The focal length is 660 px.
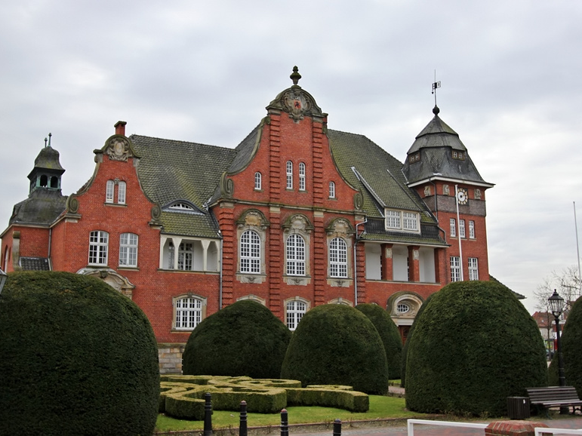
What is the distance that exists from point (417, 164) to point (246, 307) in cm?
2852

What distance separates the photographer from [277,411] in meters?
19.7

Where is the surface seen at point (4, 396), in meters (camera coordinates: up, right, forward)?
(-3.53, -5.66, 12.97)

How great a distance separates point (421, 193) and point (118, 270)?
26091mm

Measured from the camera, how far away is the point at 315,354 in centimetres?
2473

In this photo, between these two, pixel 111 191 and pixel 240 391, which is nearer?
pixel 240 391

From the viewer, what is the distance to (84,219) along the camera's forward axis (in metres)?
35.5

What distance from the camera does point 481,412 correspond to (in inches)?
753

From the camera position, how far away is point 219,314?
94.2ft

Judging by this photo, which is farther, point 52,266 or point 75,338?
point 52,266

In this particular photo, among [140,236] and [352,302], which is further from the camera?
[352,302]

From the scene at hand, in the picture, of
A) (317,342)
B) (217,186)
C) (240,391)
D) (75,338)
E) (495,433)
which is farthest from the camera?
(217,186)

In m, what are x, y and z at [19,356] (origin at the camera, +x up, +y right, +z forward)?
(-2.80, -5.50, 13.29)

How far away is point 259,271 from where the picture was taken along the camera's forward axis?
41602 mm

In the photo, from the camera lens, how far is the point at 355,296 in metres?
44.5

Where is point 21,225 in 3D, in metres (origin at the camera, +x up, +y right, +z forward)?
(-0.45, -15.29, 37.24)

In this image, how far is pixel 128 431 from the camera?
1403cm

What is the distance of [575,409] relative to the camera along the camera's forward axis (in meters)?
21.5

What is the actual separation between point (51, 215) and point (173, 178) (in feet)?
26.6

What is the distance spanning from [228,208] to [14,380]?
92.4 ft

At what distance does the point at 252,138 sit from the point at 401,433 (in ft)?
105

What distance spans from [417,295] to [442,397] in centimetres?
2745

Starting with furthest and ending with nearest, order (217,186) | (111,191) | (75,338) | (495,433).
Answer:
(217,186) → (111,191) → (75,338) → (495,433)
